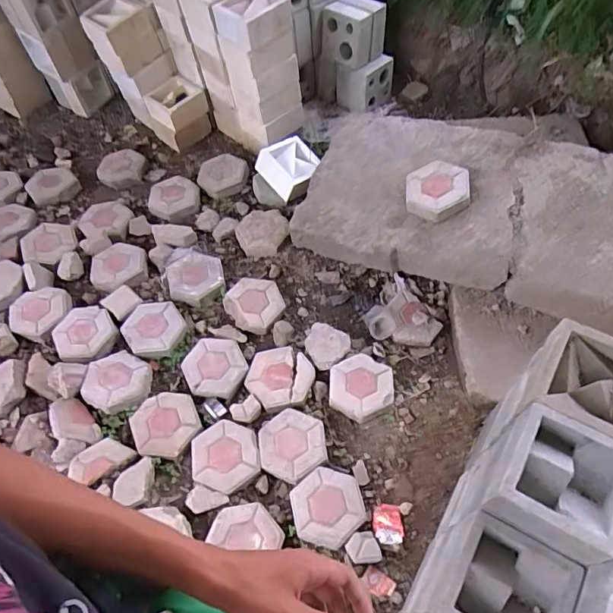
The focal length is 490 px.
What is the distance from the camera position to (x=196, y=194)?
76.50 inches

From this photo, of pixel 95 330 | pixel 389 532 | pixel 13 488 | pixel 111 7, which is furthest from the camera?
pixel 111 7

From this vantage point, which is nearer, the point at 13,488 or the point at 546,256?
the point at 13,488

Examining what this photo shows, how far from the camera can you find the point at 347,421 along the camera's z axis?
4.849 ft

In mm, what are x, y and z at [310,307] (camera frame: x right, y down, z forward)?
(14, 6, 1710)

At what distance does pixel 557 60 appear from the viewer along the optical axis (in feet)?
6.241

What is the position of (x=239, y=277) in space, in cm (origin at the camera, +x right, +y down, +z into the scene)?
(-23.8, -10.2, 173.2)

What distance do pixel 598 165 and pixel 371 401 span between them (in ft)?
3.419

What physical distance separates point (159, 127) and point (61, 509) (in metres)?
1.926

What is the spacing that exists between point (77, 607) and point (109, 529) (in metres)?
0.092

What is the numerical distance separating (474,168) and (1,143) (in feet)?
6.248

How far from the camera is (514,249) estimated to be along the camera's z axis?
1.455 meters

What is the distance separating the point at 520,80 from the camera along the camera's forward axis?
2028mm

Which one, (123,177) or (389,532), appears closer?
(389,532)

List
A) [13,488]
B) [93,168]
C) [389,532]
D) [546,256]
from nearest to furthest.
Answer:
[13,488] < [389,532] < [546,256] < [93,168]

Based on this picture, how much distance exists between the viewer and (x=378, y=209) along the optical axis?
164.5 centimetres

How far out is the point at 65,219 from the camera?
192.1 cm

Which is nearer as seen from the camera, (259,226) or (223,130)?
(259,226)

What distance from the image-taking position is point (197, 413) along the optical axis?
4.890 feet

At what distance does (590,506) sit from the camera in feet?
2.768

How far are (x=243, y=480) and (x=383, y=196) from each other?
1007mm

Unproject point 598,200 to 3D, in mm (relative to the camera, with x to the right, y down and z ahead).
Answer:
(894, -323, 1518)

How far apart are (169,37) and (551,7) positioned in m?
1.483
